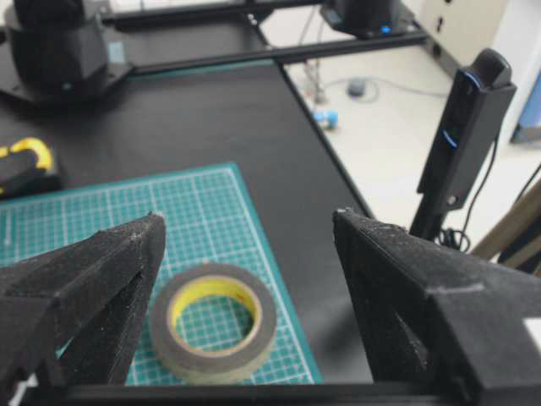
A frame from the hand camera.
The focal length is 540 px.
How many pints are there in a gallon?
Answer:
There are 8 pints in a gallon.
Is the spot at (x=521, y=214) or is the spot at (x=287, y=318) the farther one from the camera?
Answer:
the spot at (x=521, y=214)
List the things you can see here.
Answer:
I can see a roll of tape, a green gridded mat, a black table, two gripper fingers, a yellow and black object, black equipment and some cables.
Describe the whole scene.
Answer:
A dark table holds a green cutting mat with a grid, and a roll of tape with a yellow inner ring rests on it. Two dark gripper fingers reach in from the bottom corners, and a yellow and black object sits at the left edge. Behind the table are a pale floor, some cables and other black equipment.
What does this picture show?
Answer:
A roll of tape lies on a green gridded mat on a black table, seen between the two dark jaws of a gripper.
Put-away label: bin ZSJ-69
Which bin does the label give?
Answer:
ZSJ-69
